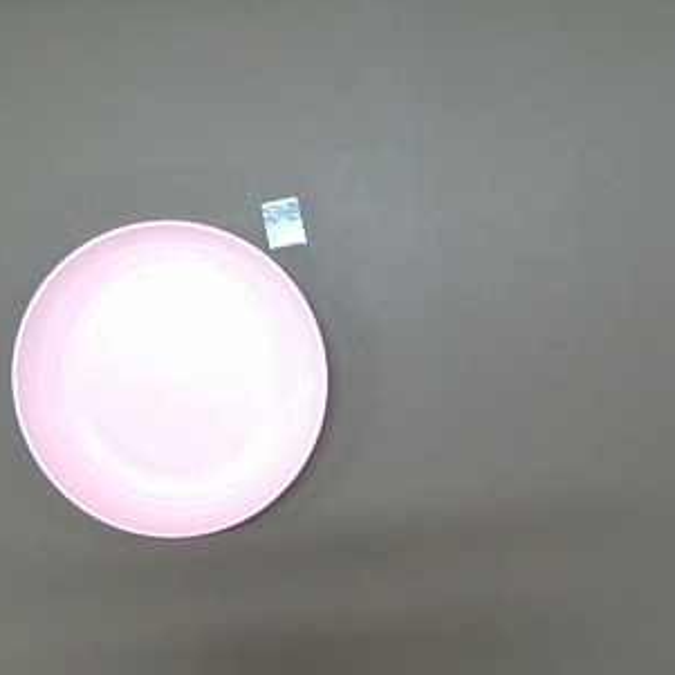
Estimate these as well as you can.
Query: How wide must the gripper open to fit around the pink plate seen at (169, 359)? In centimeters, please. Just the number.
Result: 19.6
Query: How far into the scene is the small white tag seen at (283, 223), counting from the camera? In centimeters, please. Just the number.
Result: 55.7
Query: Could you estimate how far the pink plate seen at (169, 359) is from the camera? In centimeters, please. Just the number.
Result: 55.9
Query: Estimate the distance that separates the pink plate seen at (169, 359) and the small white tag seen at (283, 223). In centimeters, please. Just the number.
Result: 11.4
